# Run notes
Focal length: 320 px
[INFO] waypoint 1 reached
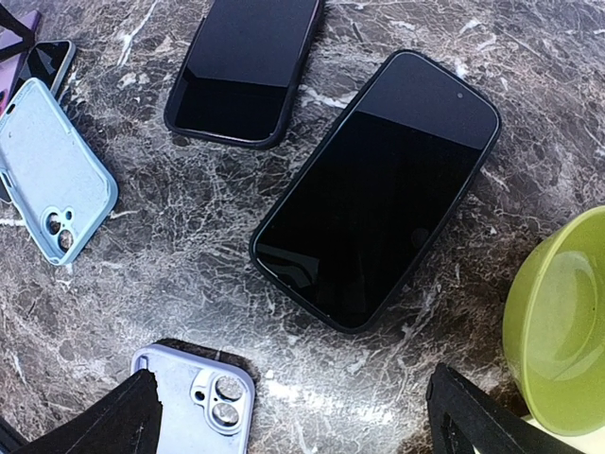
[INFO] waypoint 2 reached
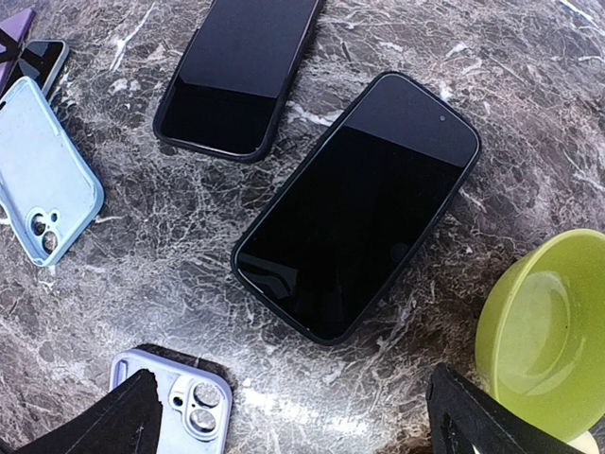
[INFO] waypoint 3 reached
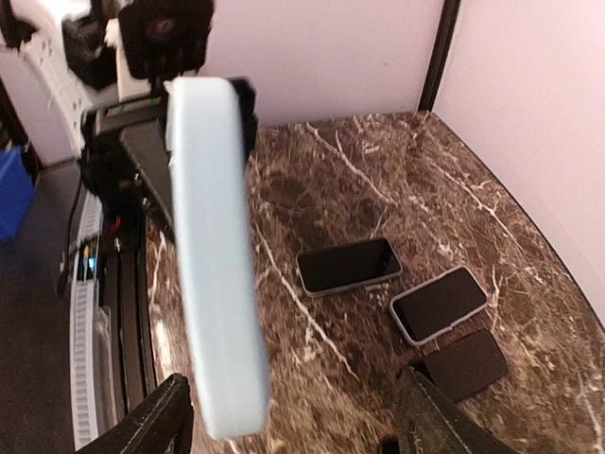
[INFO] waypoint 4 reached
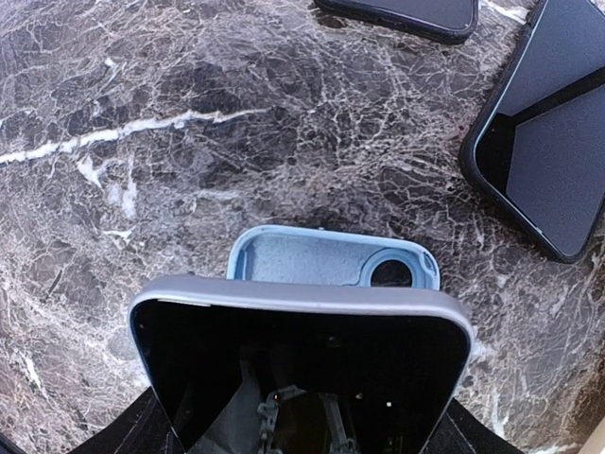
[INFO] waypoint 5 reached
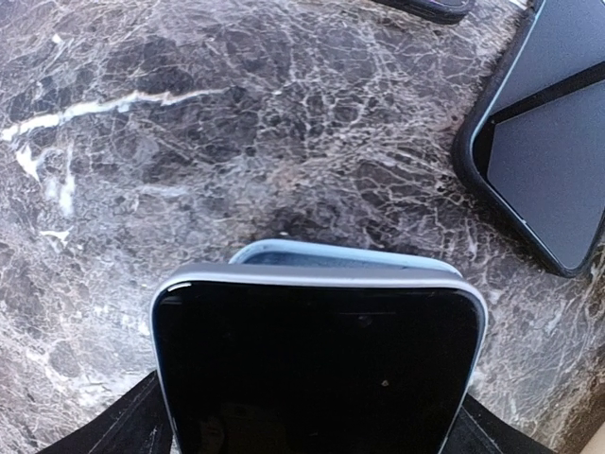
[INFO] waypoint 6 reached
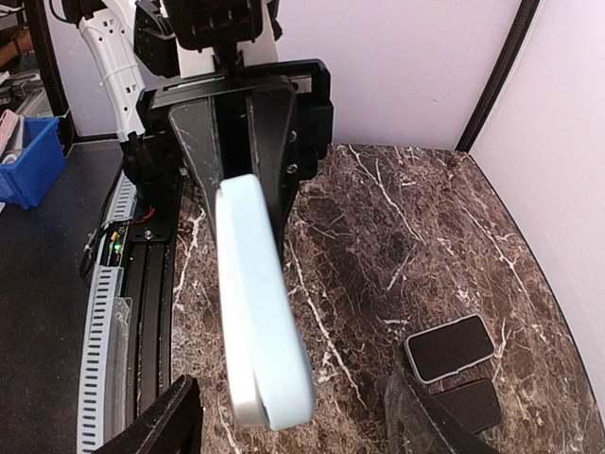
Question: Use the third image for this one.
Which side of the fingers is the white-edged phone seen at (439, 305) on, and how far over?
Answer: 0.201 m right

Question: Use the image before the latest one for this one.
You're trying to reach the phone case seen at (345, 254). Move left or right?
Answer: Right

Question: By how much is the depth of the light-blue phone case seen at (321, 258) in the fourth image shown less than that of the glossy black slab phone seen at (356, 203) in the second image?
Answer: 0.045 m

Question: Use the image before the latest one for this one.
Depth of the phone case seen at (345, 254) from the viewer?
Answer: 0.098 m

